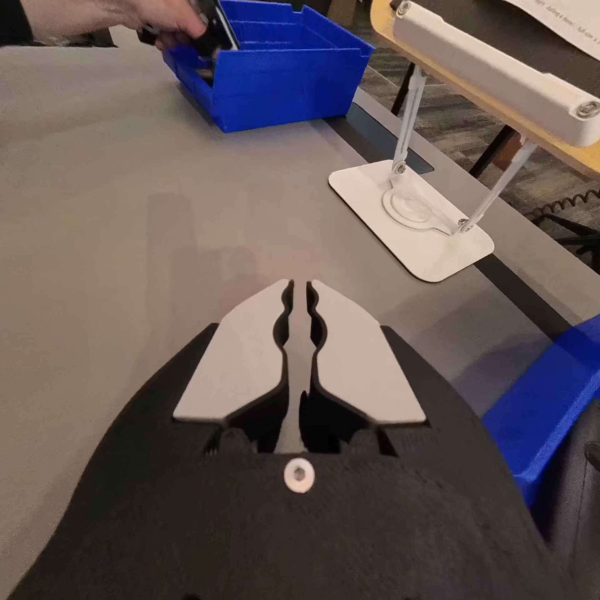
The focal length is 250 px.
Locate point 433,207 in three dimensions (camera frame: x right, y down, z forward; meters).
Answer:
(0.197, -0.136, 0.372)

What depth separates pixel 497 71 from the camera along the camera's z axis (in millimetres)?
195

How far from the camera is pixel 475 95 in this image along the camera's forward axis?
8.74 inches

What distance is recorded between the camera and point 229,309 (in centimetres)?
24.6

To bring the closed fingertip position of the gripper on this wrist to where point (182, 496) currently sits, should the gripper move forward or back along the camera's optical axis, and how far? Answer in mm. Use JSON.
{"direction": "back", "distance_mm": 98}

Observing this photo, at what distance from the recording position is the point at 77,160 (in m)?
0.318

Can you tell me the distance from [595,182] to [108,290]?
3.707 m

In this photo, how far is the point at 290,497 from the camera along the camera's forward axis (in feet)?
0.152

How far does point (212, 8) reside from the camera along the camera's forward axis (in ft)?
1.101

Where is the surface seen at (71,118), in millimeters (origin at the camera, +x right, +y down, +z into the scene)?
(-326, -258, 359)

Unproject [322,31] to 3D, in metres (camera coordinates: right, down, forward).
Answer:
(0.043, -0.514, 0.483)

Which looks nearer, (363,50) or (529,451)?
(529,451)

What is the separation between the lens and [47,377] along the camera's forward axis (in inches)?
7.57

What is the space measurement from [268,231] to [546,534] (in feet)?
1.170

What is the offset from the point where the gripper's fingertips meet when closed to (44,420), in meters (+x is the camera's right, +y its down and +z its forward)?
(-0.181, 0.094, 0.035)

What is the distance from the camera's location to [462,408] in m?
0.067

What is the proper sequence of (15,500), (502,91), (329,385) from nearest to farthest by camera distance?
(329,385), (15,500), (502,91)

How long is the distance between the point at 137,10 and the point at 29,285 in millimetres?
360

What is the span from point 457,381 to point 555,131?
216mm

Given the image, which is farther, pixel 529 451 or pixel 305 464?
pixel 529 451

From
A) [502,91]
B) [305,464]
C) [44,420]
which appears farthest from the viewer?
[502,91]

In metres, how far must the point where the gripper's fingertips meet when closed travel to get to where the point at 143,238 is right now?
0.221

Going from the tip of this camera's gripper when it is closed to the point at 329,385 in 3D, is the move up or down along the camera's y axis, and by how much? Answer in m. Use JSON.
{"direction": "down", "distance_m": 0.033}

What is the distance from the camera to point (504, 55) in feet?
0.633

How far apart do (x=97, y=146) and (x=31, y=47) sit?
32.5 cm

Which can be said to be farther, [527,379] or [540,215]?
[540,215]

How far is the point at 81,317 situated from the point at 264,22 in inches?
23.87
